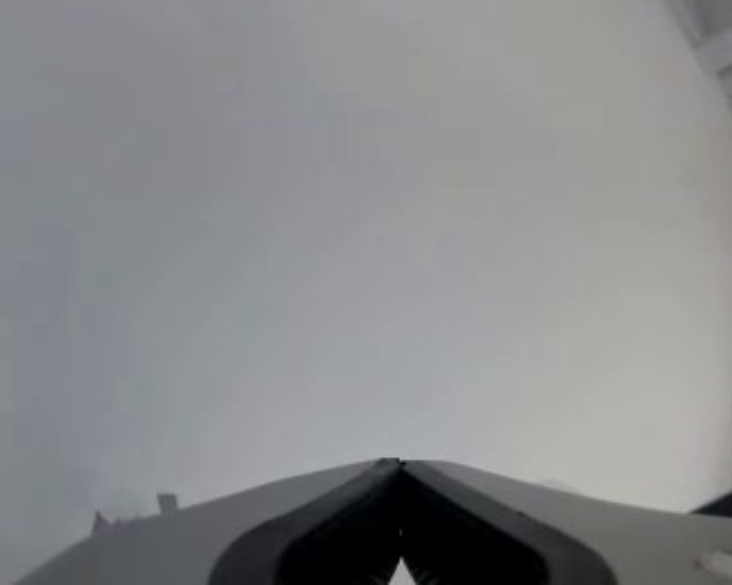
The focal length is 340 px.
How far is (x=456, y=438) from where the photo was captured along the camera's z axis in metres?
0.502

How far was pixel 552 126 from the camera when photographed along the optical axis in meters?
0.558

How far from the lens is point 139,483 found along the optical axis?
394 mm

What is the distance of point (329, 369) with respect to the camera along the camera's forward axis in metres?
0.464

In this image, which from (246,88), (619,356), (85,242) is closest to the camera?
(85,242)

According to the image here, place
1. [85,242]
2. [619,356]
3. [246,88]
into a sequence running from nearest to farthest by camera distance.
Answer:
1. [85,242]
2. [246,88]
3. [619,356]

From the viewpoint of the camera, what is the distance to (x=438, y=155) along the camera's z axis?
1.659 ft

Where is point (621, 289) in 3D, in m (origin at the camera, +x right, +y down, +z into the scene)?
(0.524, -0.008, 0.583)

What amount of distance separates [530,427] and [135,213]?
71.0cm

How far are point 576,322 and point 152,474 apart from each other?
73.9cm

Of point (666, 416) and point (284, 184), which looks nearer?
point (284, 184)

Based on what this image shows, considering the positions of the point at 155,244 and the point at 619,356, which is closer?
the point at 155,244

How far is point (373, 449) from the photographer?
0.475 meters

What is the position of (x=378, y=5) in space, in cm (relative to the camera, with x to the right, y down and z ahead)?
(1.4, -51.0, 49.3)

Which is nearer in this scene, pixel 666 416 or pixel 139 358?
pixel 139 358

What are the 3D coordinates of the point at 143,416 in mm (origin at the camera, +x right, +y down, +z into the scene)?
(-306, 168, 405)

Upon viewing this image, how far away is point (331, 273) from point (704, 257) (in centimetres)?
99.3

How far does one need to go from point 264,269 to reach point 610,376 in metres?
0.675

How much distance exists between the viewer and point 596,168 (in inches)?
22.80

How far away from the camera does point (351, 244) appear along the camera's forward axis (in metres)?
0.475

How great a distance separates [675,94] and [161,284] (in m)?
1.332

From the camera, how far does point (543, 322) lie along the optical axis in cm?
53.9

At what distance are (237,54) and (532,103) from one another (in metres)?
0.525
